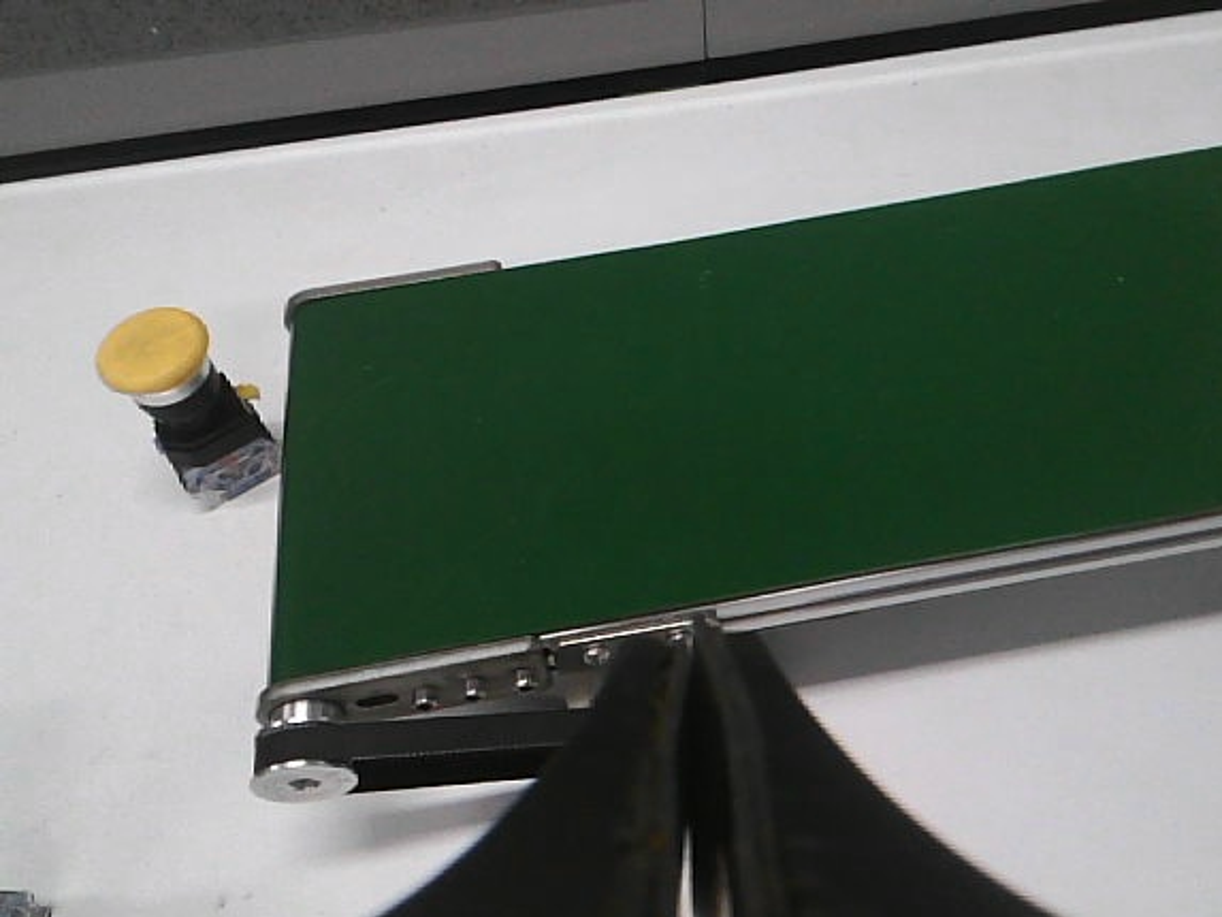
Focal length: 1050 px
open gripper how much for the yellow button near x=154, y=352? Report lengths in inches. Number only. 1.5
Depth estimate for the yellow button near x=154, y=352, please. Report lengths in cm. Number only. 36.7
